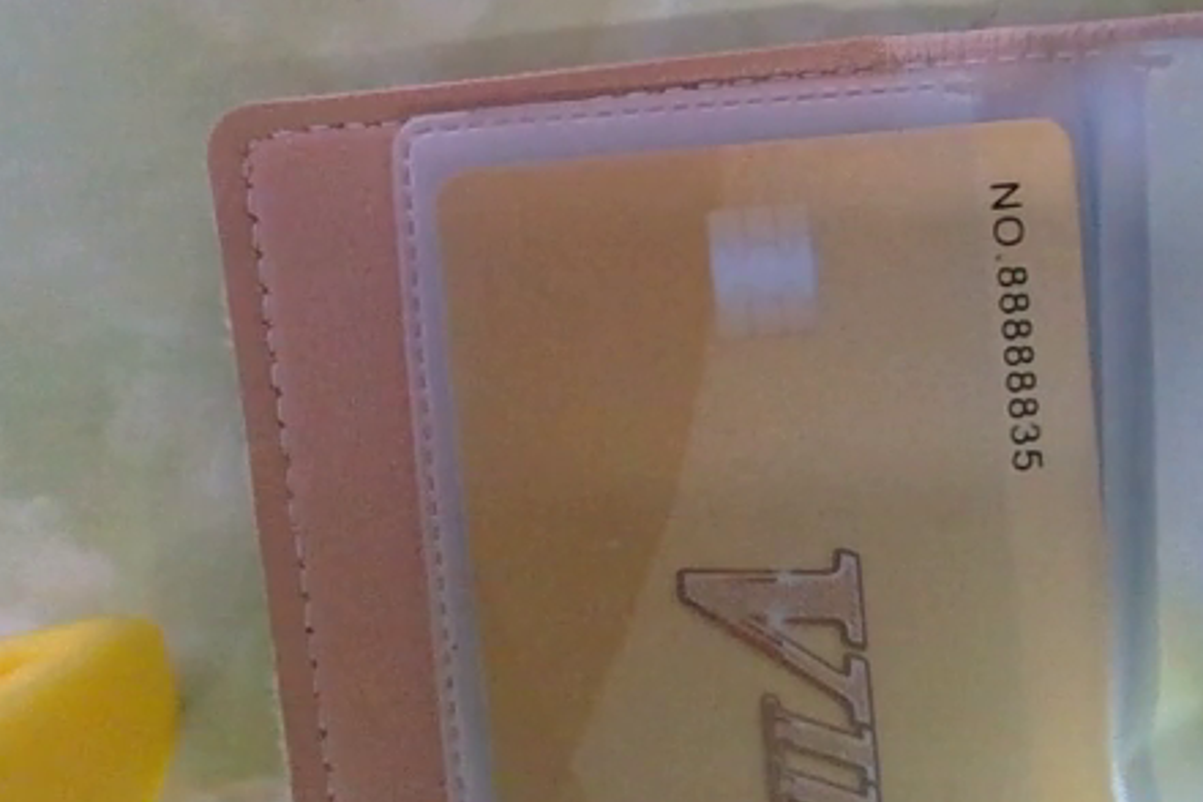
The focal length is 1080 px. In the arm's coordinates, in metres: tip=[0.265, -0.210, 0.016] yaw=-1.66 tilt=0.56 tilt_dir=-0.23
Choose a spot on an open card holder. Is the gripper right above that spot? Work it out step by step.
Open card holder: pixel (320, 525)
Going straight down, the gripper lands at: (699, 609)
Error right in the picture ≈ -0.034 m
Error up in the picture ≈ 0.007 m
Picture right, in the arm's axes = (cos(yaw), sin(yaw)) = (cos(-1.66), sin(-1.66)) = (-0.089, -0.996)
Picture up, in the arm's axes = (-sin(yaw), cos(yaw)) = (0.996, -0.089)
Move = error right × picture right + error up × picture up = -0.034 × (-0.089, -0.996) + 0.007 × (0.996, -0.089) = (0.010, 0.033) m
Target = tip + move = (0.265, -0.210) + (0.010, 0.033) = (0.275, -0.177) m
Length of the move = √(0.010² + 0.033²) = 0.034 m
Lined up (within 0.02 m)? 0.034 ≥ 0.02, so no
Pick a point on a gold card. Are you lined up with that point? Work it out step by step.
Gold card: pixel (743, 525)
Going straight down, the gripper lands at: (699, 609)
Error right in the picture ≈ 0.002 m
Error up in the picture ≈ 0.008 m
Picture right, in the arm's axes = (cos(yaw), sin(yaw)) = (cos(-1.66), sin(-1.66)) = (-0.089, -0.996)
Picture up, in the arm's axes = (-sin(yaw), cos(yaw)) = (0.996, -0.089)
Move = error right × picture right + error up × picture up = 0.002 × (-0.089, -0.996) + 0.008 × (0.996, -0.089) = (0.008, -0.003) m
Target = tip + move = (0.265, -0.210) + (0.008, -0.003) = (0.273, -0.213) m
Length of the move = √(0.008² + (-0.003)²) = 0.009 m
Lined up (within 0.02 m)? 0.009 < 0.02, so yes
